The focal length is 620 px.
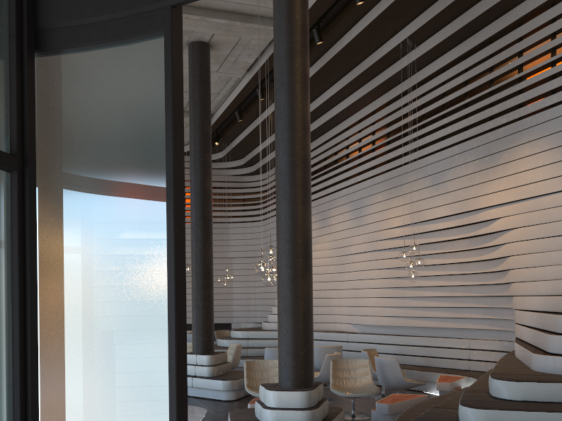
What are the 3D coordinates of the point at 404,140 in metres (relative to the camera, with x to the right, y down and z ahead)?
(2.16, -1.20, 11.14)

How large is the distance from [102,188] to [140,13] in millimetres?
505

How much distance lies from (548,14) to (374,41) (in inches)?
119

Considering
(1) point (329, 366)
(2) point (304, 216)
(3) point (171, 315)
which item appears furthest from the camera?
(1) point (329, 366)

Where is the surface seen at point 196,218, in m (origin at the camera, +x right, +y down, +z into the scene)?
(-1.43, 0.14, 10.62)

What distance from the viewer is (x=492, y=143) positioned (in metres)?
8.88

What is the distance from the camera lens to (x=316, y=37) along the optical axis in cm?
1044

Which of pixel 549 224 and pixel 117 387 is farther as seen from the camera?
pixel 549 224

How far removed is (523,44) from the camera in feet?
28.0

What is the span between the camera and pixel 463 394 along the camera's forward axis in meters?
5.55

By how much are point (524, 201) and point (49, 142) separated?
739cm

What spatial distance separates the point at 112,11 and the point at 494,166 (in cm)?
779

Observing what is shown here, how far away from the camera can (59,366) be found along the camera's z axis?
6.01ft

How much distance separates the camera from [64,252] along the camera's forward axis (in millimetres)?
1874

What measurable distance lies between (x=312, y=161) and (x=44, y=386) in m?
13.7

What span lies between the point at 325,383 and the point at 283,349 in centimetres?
346

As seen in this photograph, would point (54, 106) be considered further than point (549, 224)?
No

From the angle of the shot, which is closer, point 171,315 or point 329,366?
point 171,315

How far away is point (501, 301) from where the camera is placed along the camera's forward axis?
9378 millimetres

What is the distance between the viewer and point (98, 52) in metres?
1.92

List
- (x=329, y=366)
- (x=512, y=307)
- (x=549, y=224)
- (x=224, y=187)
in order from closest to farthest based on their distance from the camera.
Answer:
(x=549, y=224), (x=512, y=307), (x=329, y=366), (x=224, y=187)

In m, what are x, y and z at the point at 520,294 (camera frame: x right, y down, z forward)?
(3.10, 1.09, 8.00)

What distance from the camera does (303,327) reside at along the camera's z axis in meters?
6.28
